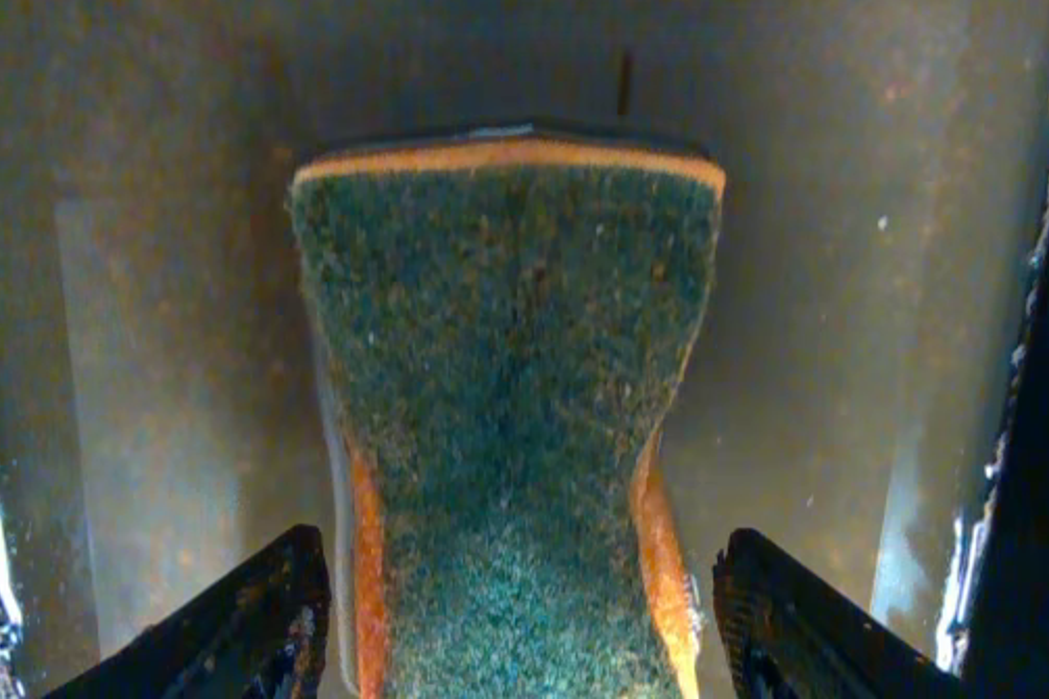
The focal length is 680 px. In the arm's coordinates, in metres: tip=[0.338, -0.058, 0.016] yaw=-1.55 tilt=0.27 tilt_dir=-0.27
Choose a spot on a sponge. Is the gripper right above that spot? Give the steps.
Sponge: pixel (507, 366)
Where the gripper would land: (518, 564)
Error right in the image: about -0.001 m
Error up in the image: about 0.030 m
Image right, in the arm's axes = (cos(yaw), sin(yaw)) = (cos(-1.55), sin(-1.55)) = (0.021, -1.000)
Image up, in the arm's axes = (-sin(yaw), cos(yaw)) = (1.000, 0.021)
Move = error right * image right + error up * image up = -0.001 * (0.021, -1.000) + 0.030 * (1.000, 0.021) = (0.030, 0.002) m
New position = tip + move = (0.338, -0.058) + (0.030, 0.002) = (0.368, -0.056) m
Distance to move = sqrt(0.030^2 + 0.002^2) = 0.030 m
Lined up (within 0.02 m)? 0.030 >= 0.02, so no
